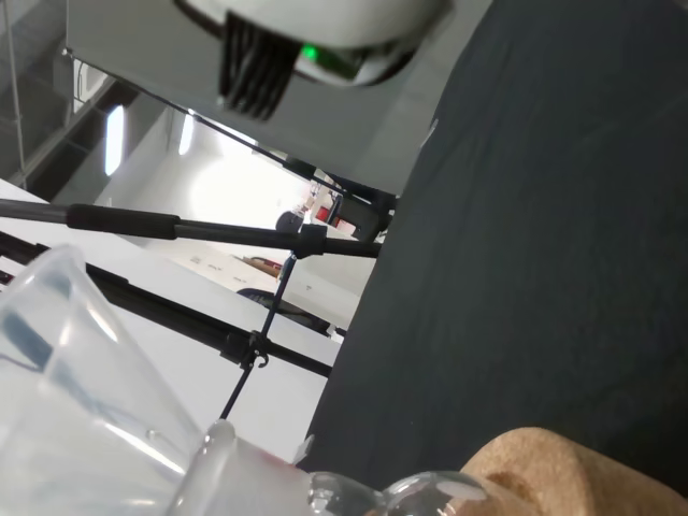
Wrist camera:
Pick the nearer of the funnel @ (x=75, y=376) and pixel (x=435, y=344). the funnel @ (x=75, y=376)
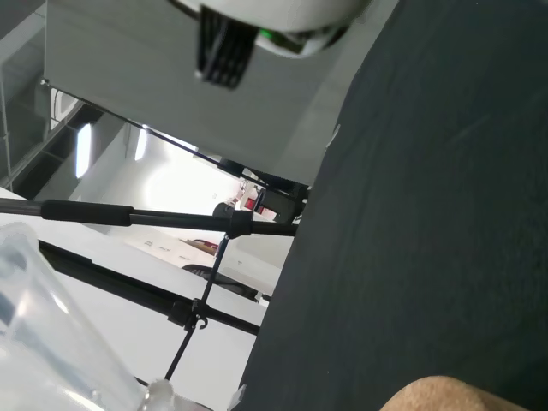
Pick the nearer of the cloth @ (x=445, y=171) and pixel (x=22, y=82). the cloth @ (x=445, y=171)
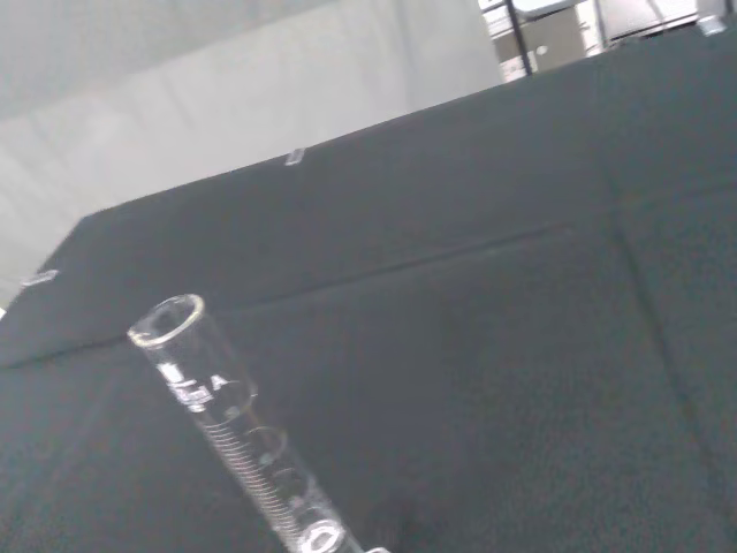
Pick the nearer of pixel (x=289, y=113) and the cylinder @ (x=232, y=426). the cylinder @ (x=232, y=426)
